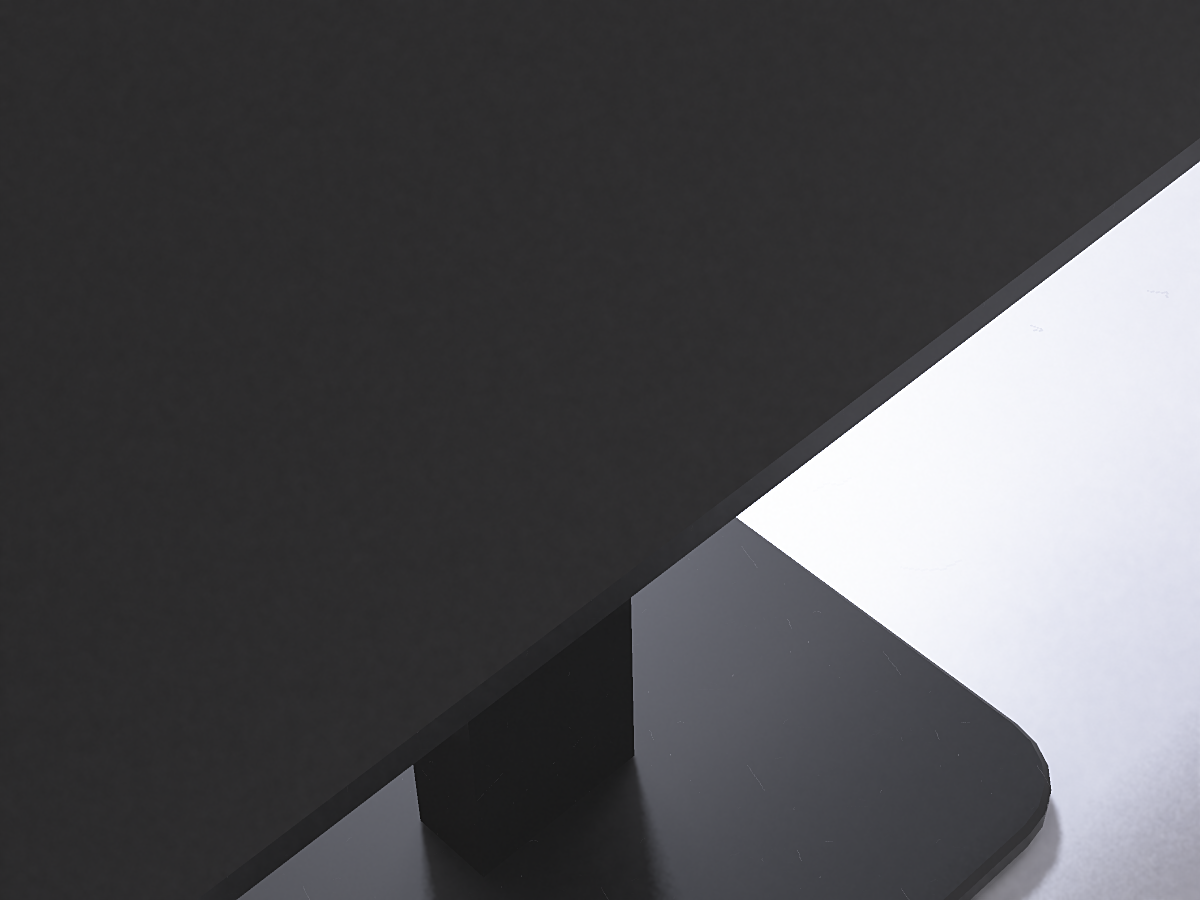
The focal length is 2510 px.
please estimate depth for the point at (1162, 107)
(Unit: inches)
26.6 in
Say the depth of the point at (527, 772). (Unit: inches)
25.2 in
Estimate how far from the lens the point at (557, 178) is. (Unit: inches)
19.5 in
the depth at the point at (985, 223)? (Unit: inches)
25.1 in
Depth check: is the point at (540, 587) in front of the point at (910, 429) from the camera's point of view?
yep
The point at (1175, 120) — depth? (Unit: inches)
27.0 in
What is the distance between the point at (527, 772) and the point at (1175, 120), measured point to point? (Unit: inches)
9.8 in
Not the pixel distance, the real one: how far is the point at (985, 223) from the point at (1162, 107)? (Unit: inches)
2.9 in
